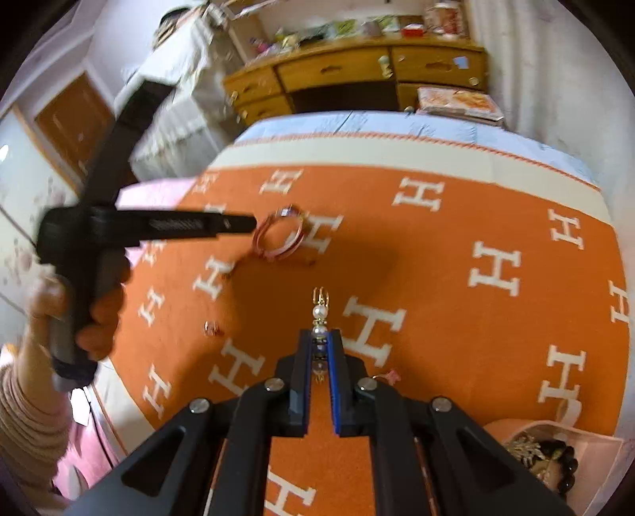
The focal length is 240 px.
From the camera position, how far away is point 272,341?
0.19 metres

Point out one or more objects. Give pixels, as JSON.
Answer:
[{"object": "pearl-and-gold bead ornament", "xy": [320, 314]}, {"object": "small ring", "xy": [212, 328]}, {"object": "pink jewelry box", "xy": [556, 457]}]

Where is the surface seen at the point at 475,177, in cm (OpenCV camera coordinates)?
(17.1, -10.5, 21.1)

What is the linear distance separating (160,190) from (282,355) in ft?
3.03

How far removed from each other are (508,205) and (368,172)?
0.525 feet

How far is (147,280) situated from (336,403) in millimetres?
343

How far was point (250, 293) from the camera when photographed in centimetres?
22.2

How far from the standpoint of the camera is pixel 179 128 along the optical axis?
1.11 m

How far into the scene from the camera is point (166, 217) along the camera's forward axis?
11.2cm

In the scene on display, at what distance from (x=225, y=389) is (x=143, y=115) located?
21.4 centimetres

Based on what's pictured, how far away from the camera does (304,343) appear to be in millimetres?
107

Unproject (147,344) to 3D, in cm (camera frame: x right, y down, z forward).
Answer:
(-21.1, 8.7, 23.5)

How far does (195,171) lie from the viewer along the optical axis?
1.41m

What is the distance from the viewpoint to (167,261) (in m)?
0.30

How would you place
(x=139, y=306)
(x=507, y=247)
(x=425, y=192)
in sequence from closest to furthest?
(x=507, y=247) < (x=425, y=192) < (x=139, y=306)

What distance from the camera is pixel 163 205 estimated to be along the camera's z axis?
0.68 m

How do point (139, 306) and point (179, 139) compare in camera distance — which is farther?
point (179, 139)

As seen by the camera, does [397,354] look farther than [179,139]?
No
